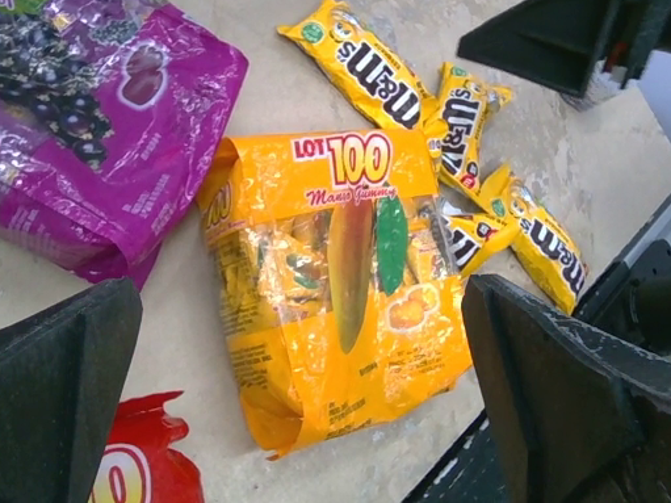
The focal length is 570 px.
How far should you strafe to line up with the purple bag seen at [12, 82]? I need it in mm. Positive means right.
-135

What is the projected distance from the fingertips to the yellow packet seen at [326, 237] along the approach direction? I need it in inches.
3.8

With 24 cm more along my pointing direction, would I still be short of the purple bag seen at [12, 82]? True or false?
false

